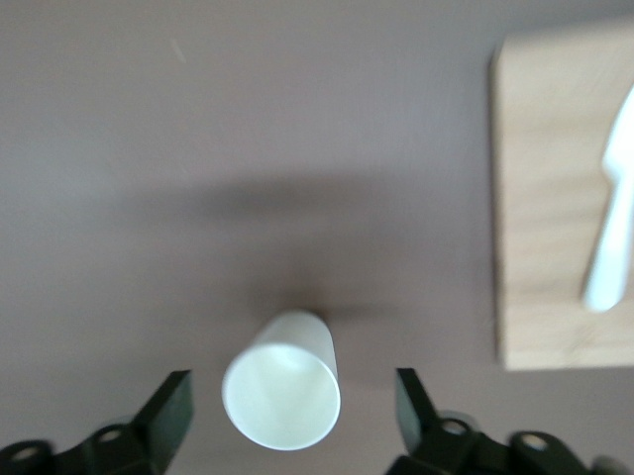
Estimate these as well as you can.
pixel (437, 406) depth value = 33.2 cm.
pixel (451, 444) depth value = 9.9 cm.
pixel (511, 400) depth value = 32.5 cm.
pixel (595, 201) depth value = 28.1 cm.
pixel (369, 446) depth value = 34.5 cm.
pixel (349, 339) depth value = 32.9 cm.
